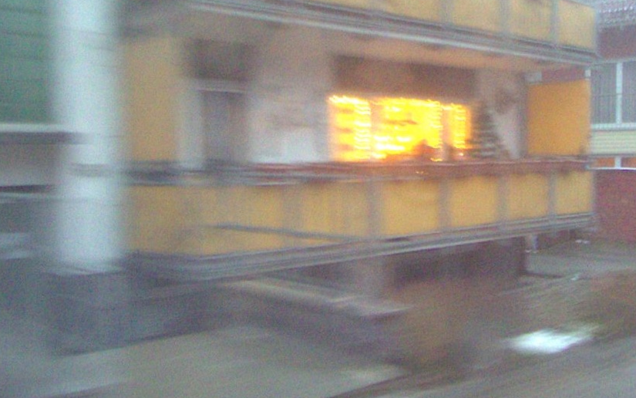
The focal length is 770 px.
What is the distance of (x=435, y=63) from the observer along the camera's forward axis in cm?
1339

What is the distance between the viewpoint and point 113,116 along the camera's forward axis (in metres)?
9.08

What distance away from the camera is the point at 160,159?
859 cm

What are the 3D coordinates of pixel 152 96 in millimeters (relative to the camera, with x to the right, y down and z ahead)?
(-1896, -1131, 8631)

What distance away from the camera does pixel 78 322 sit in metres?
8.86

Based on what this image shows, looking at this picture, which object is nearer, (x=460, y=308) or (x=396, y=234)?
(x=460, y=308)

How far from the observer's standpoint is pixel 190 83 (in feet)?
32.9

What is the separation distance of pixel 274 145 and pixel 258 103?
63cm

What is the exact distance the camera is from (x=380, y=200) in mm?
10210

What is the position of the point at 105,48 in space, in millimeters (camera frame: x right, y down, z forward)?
(-2539, -1721, 9008)

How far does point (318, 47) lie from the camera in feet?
37.5

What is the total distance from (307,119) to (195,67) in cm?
209

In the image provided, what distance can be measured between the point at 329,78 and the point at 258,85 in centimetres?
138

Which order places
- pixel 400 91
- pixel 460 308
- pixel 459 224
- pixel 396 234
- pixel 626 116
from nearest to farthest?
pixel 460 308 < pixel 396 234 < pixel 459 224 < pixel 400 91 < pixel 626 116

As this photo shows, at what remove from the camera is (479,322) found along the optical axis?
6360mm

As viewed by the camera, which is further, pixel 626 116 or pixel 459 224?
pixel 626 116

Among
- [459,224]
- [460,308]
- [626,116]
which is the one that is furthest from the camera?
[626,116]

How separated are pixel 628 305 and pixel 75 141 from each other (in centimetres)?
652

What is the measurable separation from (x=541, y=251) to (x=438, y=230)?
810 centimetres

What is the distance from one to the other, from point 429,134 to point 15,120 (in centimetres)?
763

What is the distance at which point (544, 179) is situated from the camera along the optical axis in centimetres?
1302

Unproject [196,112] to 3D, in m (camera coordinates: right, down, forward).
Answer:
(-1.66, -1.13, 10.39)

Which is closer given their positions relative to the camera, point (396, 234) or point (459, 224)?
point (396, 234)
